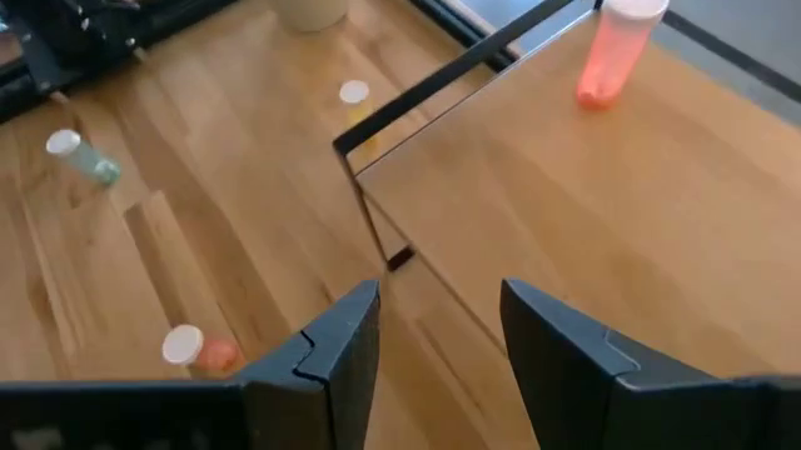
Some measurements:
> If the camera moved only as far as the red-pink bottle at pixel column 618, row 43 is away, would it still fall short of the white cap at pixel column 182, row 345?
Yes
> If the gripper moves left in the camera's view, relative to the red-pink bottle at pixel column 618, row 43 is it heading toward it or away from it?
Away from it
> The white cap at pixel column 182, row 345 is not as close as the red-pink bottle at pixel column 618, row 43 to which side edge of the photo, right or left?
Right
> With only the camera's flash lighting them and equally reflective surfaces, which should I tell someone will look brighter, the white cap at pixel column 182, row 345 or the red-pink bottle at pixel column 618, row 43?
The red-pink bottle
